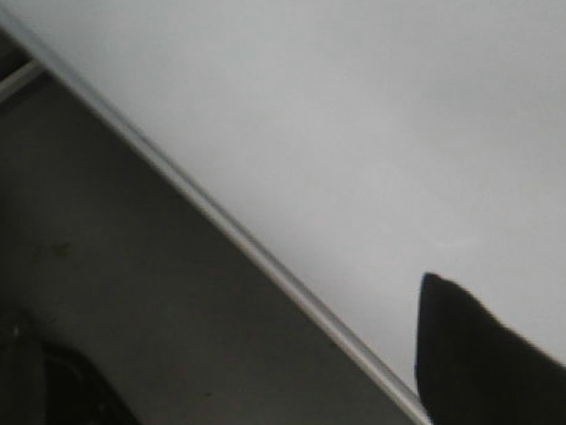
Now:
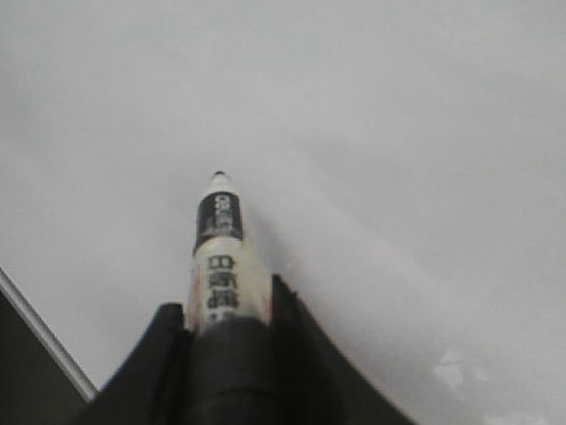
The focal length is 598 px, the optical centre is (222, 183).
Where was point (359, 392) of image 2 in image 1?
on the gripper
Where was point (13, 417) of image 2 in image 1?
[4, 233]
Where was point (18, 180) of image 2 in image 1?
out of view
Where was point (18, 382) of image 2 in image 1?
[7, 206]
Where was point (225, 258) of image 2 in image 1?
out of view
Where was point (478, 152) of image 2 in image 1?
out of view
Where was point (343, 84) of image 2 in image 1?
out of view
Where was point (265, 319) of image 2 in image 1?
on the gripper
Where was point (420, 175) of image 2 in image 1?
out of view
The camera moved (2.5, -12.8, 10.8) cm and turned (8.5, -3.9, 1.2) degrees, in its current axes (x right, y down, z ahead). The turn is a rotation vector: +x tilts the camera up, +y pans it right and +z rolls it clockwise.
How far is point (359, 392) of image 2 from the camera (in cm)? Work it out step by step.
Match in image 1: it moves with the camera, so can't triangulate
Depth ≈ 7.7 cm
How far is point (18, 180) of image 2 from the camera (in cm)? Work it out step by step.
Match in image 1: out of view, so can't triangulate
Depth ≈ 42.2 cm
